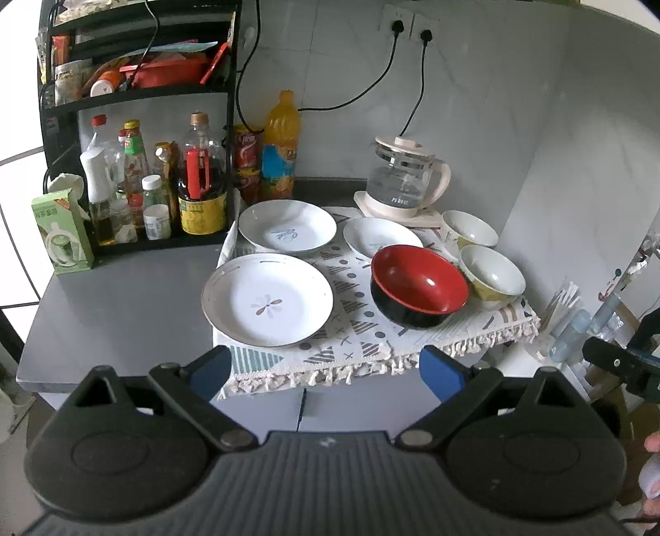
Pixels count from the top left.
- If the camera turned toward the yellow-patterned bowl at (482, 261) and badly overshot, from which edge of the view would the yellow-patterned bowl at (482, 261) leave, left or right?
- Left
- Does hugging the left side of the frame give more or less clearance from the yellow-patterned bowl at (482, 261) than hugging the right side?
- More
